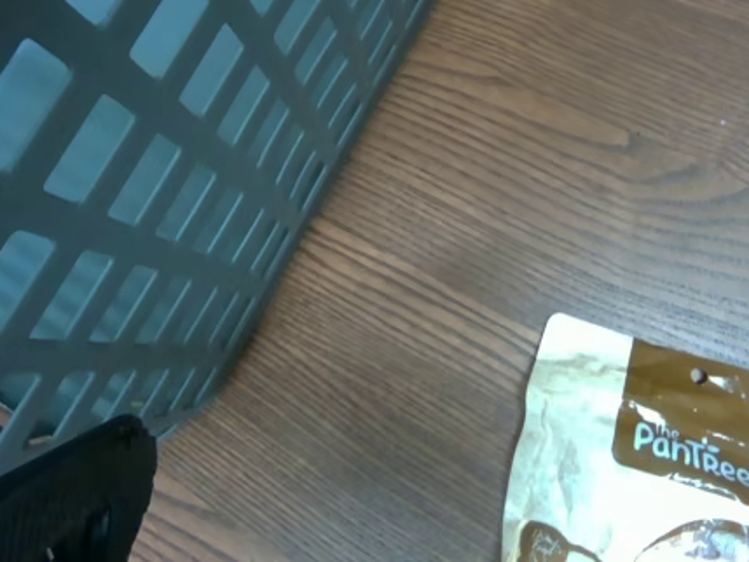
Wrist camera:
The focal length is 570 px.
### What is the projected distance from the fingertips to the grey basket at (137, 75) along the approach direction, in centimetres? Roughly is fine.
7 centimeters.

### The grey basket sits on which side of the fingers, left or right?
Left.

### After a 8 centimeters push forward along its pointing axis, is the end effector still shy of the brown-and-cream Pantree snack pouch? Write 1 for yes and 0 for no.
1

### For alignment with the brown-and-cream Pantree snack pouch, is a left correction of the hand required? Write 1 for yes and 0 for no.
0

